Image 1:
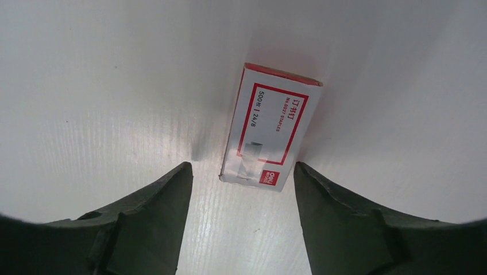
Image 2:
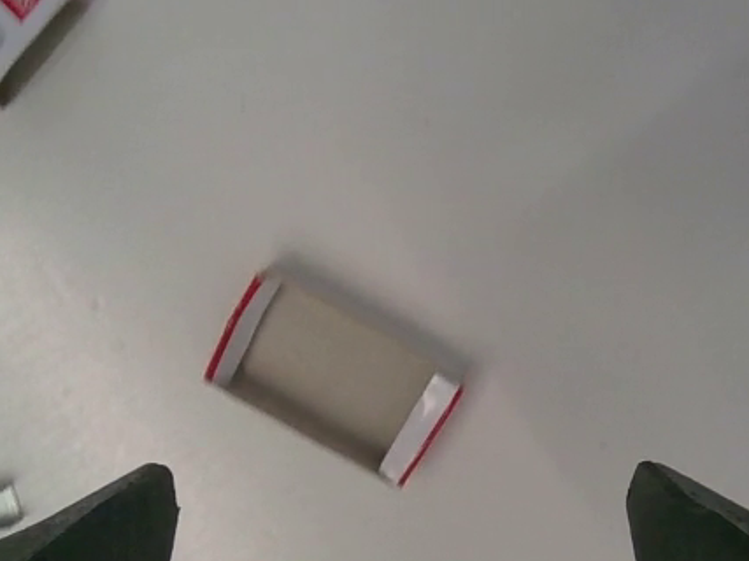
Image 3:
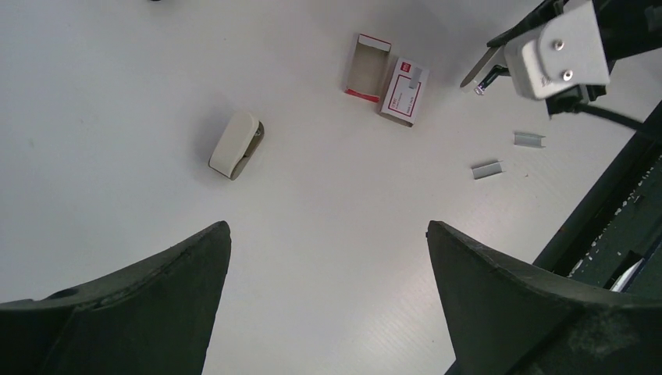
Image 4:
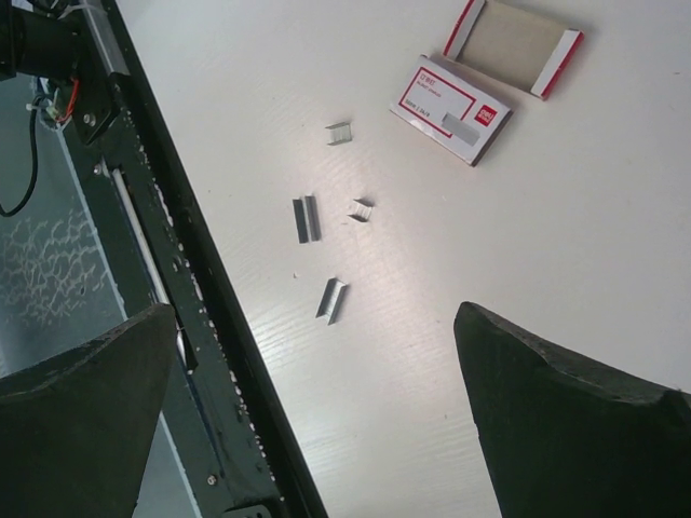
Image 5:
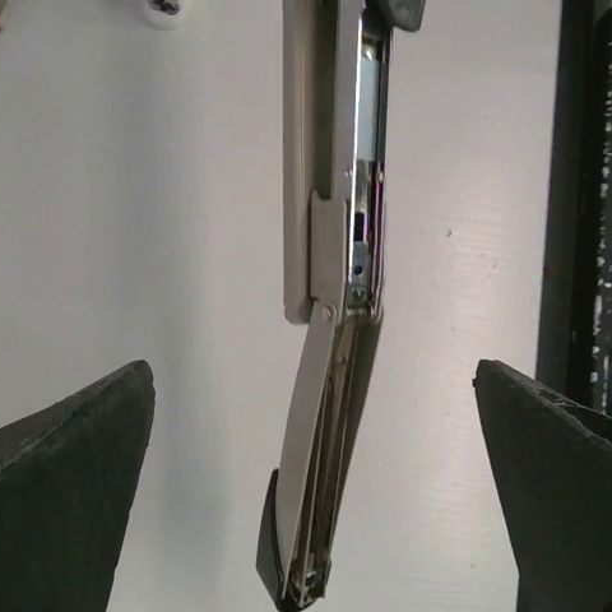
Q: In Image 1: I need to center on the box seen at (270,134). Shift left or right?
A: Right
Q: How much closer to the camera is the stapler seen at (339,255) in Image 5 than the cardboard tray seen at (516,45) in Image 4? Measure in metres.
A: 0.075 meters
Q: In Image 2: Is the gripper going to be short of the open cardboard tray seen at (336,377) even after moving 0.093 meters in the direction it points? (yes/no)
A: No
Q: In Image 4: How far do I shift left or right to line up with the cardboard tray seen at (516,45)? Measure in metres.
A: Right: 0.117 meters
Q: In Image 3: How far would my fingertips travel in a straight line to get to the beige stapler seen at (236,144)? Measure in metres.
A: 0.186 meters
